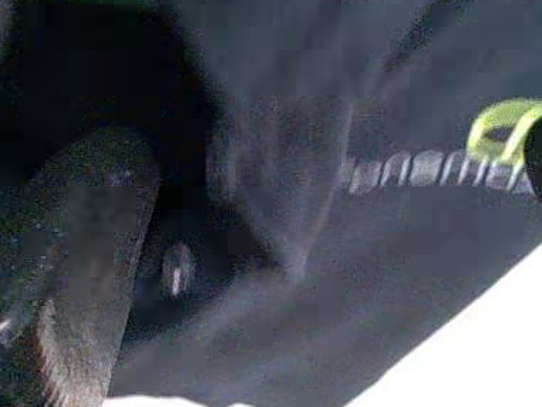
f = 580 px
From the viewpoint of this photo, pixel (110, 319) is 76 millimetres away.
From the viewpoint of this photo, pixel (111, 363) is 78 millimetres away.
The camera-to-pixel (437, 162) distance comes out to 194 millimetres.
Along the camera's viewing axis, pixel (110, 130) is 83 millimetres out.
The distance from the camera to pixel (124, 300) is 81 millimetres.
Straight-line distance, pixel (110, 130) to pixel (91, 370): 33 millimetres.
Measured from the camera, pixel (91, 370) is 71 millimetres away.
